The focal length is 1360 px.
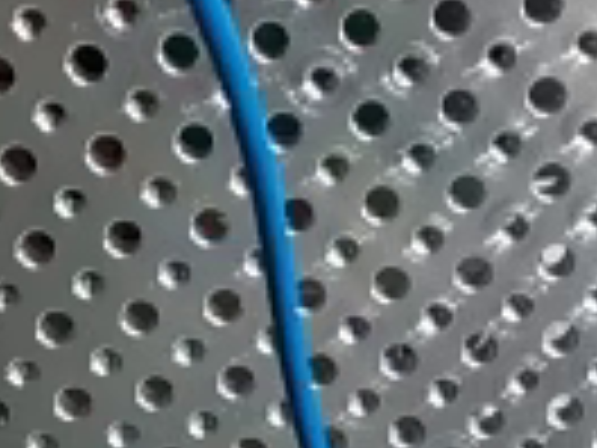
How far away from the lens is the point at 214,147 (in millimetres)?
308

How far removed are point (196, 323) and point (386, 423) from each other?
0.051 metres

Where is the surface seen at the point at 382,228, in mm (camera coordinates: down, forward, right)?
(1, 310, 19)

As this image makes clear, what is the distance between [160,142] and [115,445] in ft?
0.255

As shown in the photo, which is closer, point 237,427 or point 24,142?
point 24,142

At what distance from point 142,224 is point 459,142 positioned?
74mm

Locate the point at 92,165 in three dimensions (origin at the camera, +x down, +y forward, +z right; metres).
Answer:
(-0.013, 0.310, -0.046)

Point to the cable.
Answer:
[269, 187]

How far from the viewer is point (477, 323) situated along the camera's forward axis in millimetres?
316

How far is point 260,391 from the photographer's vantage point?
32.9 centimetres

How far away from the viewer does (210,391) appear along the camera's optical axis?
0.328m

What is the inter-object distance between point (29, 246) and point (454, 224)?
9.8 cm

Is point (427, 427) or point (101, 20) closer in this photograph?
point (101, 20)

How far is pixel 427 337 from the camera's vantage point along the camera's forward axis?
0.318 metres

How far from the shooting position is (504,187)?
0.307 meters

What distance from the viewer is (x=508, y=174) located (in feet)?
1.003

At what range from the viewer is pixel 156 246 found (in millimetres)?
316
